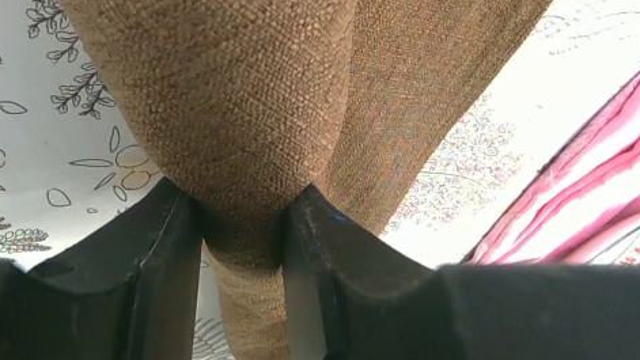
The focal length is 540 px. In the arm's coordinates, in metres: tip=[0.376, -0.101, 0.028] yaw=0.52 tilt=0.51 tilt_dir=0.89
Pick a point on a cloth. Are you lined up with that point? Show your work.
Cloth: pixel (253, 42)
Going straight down, the gripper lands at: (219, 140)
Offset right in the picture ≈ -0.008 m (measured in the arm's xy plane; from this camera angle, the point appears right of the landing spot)
Offset up in the picture ≈ 0.059 m
Picture right, in the arm's axes = (cos(yaw), sin(yaw)) = (cos(0.52), sin(0.52)) = (0.868, 0.497)
Picture up, in the arm's axes = (-sin(yaw), cos(yaw)) = (-0.497, 0.868)
Move = offset right × picture right + offset up × picture up = -0.008 × (0.868, 0.497) + 0.059 × (-0.497, 0.868) = (-0.036, 0.047) m
New position = tip + move = (0.376, -0.101) + (-0.036, 0.047) = (0.340, -0.054) m
Length of the move = √((-0.036)² + 0.047²) = 0.059 m
Lined up (within 0.02 m)? 0.059 ≥ 0.02, so no
